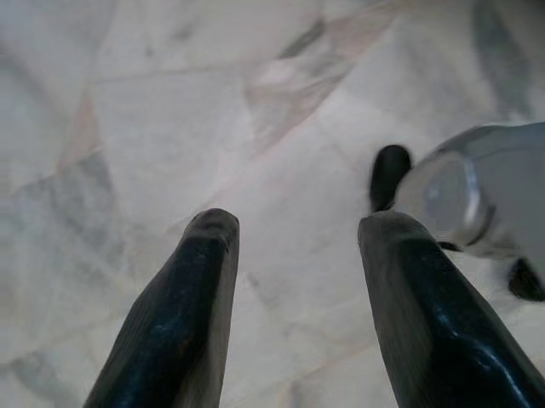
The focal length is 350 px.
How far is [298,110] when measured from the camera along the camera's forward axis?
2.019 feet

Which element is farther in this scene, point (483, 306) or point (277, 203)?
point (277, 203)

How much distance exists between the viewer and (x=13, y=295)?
2.472ft

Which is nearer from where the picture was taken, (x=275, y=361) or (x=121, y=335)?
(x=121, y=335)

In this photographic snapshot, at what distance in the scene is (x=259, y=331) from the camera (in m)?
0.658

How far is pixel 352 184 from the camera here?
2.017ft

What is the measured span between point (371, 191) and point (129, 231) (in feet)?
1.516

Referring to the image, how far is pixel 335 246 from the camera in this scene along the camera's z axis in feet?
2.053

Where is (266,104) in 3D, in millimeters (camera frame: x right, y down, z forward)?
(-15, -175, 621)

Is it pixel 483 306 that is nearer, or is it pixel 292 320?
pixel 483 306

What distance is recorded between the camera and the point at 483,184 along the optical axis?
8.92 inches

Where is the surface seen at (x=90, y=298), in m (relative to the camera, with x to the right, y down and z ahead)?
(-0.378, 0.200, 0.706)

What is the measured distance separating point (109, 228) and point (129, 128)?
0.198 m

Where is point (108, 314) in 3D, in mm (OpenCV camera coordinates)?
(-340, 232, 704)

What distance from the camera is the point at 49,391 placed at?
2.606 ft

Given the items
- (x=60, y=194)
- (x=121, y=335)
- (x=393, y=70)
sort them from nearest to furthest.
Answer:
1. (x=121, y=335)
2. (x=393, y=70)
3. (x=60, y=194)

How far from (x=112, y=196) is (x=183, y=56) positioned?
0.977 feet

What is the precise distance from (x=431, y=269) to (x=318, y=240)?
0.569 m

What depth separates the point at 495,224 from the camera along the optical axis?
0.739ft

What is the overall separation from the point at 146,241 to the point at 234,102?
31.4 cm

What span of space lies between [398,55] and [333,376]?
23.30 inches

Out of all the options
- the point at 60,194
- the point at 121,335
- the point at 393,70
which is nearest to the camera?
the point at 121,335

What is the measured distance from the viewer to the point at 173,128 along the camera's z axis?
0.642 m
